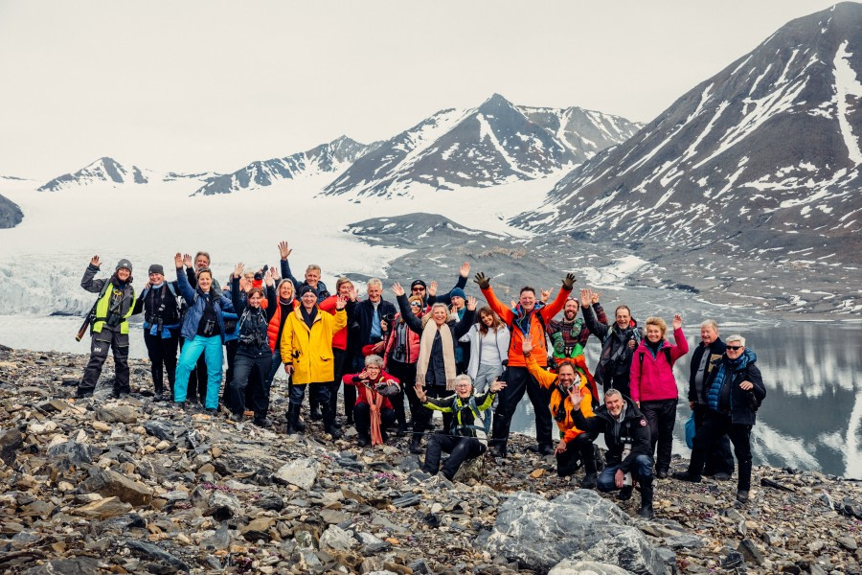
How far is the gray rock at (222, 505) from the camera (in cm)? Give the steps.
Opposite edges: (208, 500), (239, 513)
Physical size ≈ 33.3 cm
Size in the image = √((239 − 208)² + (513 − 500)²) = 34 px
Focal length ≈ 650 px
Depth = focal length × physical size / size in the image = 650 × 33.3 / 34 = 636.6 cm
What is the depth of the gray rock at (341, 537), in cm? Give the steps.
Opposite edges: (320, 537), (358, 542)
Physical size ≈ 35.8 cm
Size in the image = √((358 − 320)² + (542 − 537)²) = 38 px
Depth = focal length × physical size / size in the image = 650 × 35.8 / 38 = 612.4 cm
